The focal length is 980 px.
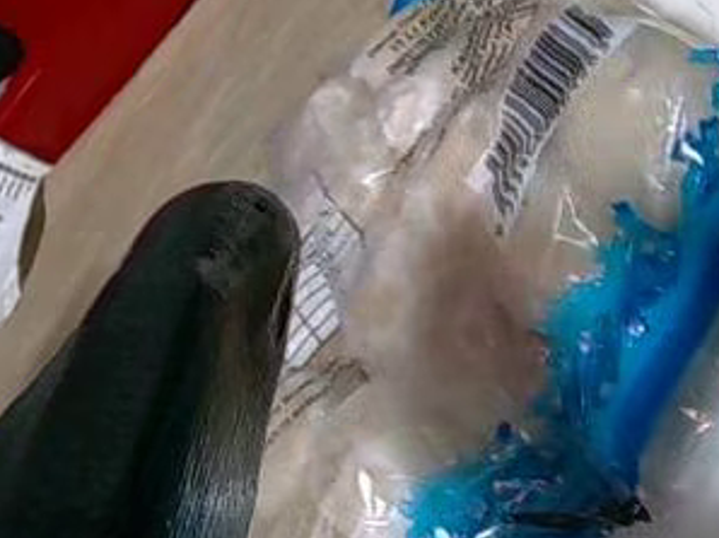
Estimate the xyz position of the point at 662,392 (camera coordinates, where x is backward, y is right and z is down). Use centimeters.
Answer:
(-10.3, 3.2, 1.3)

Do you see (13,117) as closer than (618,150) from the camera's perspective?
No

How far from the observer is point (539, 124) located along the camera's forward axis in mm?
113

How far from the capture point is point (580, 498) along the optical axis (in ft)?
0.361

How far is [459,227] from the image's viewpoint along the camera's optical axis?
0.408 ft

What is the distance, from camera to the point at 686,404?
105 mm

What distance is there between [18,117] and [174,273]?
0.381 metres

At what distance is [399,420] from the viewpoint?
0.129 metres

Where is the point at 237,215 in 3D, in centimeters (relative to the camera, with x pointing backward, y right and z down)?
(-9.3, -1.1, -0.5)

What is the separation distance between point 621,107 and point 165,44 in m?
0.317

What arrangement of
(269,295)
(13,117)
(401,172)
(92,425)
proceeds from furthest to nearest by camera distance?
(13,117) → (401,172) → (269,295) → (92,425)

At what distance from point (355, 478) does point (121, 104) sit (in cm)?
30.2

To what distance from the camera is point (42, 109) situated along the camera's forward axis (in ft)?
1.403

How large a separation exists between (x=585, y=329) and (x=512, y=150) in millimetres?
25

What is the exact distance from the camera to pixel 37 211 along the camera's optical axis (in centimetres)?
43.0

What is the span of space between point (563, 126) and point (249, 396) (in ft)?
0.154

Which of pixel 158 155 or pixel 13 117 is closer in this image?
pixel 158 155

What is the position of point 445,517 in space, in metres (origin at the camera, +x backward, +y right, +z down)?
(-0.121, 0.011, 0.030)

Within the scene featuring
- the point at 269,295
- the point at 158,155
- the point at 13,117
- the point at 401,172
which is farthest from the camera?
the point at 13,117

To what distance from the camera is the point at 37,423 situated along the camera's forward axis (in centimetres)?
6.8

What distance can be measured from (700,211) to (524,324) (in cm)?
2.7

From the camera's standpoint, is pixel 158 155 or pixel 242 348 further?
pixel 158 155

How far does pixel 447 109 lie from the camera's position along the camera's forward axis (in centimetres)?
13.8
